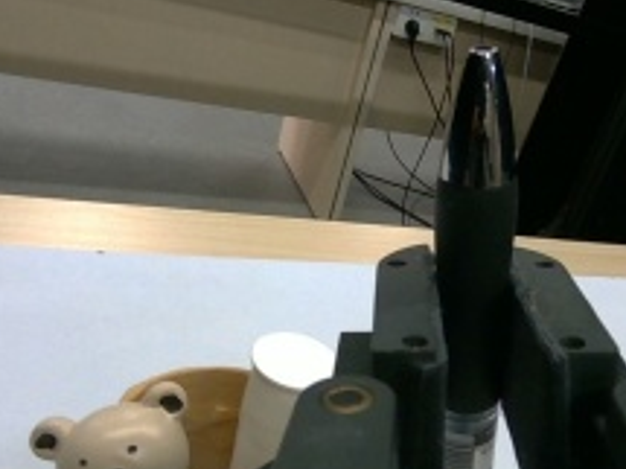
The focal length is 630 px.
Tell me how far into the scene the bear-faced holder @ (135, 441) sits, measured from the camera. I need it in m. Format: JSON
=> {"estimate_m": 0.15}
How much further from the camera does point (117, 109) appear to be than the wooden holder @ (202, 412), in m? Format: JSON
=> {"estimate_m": 2.23}
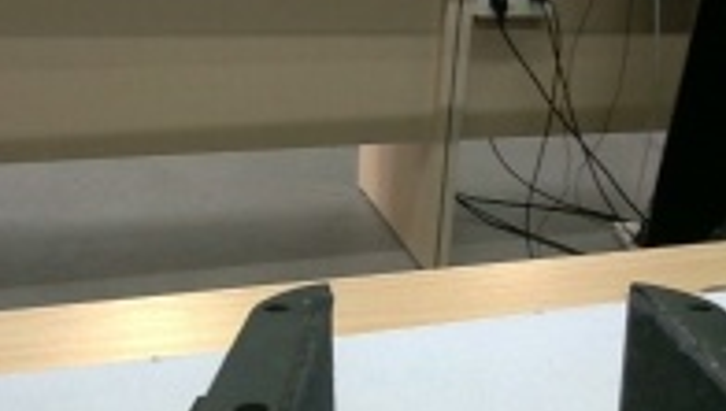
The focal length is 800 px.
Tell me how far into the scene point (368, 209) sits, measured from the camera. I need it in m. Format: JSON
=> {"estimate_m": 2.34}
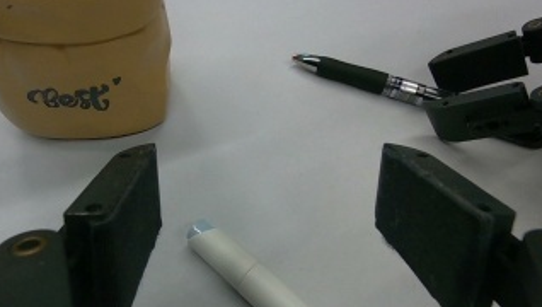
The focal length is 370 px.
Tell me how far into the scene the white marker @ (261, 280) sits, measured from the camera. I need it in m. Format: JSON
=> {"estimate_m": 0.13}
